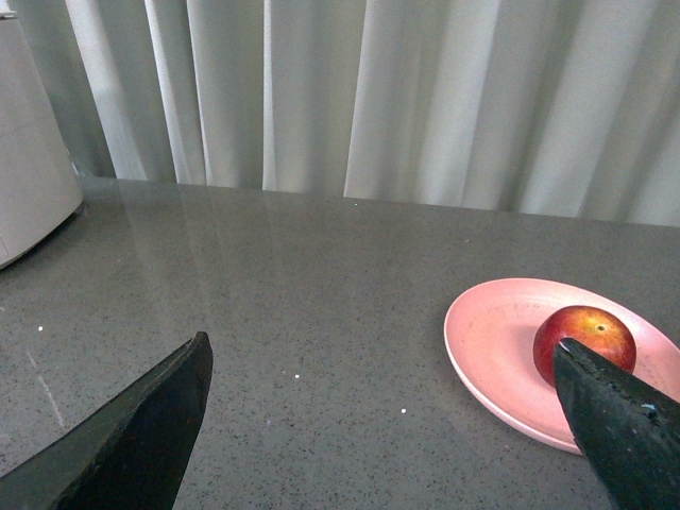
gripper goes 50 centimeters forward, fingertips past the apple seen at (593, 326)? Yes
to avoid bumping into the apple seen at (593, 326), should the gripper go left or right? left
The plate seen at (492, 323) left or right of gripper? right
